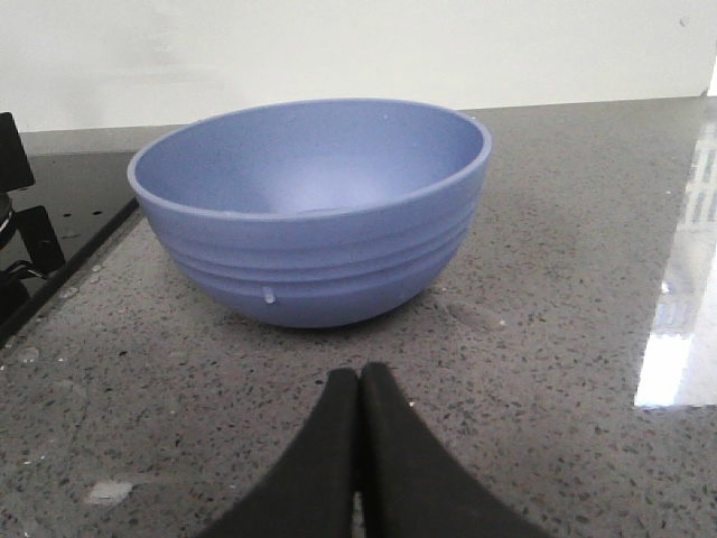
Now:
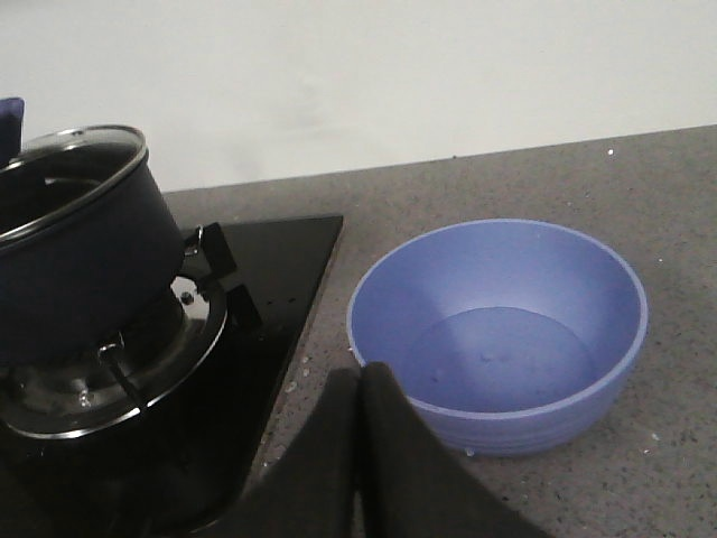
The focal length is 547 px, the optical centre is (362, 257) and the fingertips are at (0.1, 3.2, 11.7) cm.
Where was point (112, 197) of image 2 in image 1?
out of view
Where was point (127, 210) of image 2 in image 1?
out of view
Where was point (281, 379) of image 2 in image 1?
[57, 284]
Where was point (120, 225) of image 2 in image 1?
out of view
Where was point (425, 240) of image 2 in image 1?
[256, 113]
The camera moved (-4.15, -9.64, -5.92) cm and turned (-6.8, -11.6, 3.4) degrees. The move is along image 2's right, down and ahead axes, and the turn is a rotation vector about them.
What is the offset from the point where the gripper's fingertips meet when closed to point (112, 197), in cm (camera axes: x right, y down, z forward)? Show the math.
Match in image 1: out of view, so can't triangulate
Depth ≈ 31.9 cm
Right of the camera = (x - centre x) * depth / focal length = (112 - 362) * 31.9 / 547 = -14.6 cm
Down from the camera = (y - centre y) * depth / focal length = (197 - 257) * 31.9 / 547 = -3.5 cm
From the fingertips = (right, down, depth) - fingertips = (-14.6, -3.5, 31.9) - (0.1, 3.2, 11.7) = (-14.7, -6.7, 20.2) cm
Would closing now pinch that exact spot? no
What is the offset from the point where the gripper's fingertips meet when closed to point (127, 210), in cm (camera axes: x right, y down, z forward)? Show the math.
Match in image 1: out of view, so can't triangulate
Depth ≈ 33.1 cm
Right of the camera = (x - centre x) * depth / focal length = (127 - 362) * 33.1 / 547 = -14.2 cm
Down from the camera = (y - centre y) * depth / focal length = (210 - 257) * 33.1 / 547 = -2.8 cm
From the fingertips = (right, down, depth) - fingertips = (-14.2, -2.8, 33.1) - (0.1, 3.2, 11.7) = (-14.3, -6.0, 21.4) cm
Would closing now pinch that exact spot? no
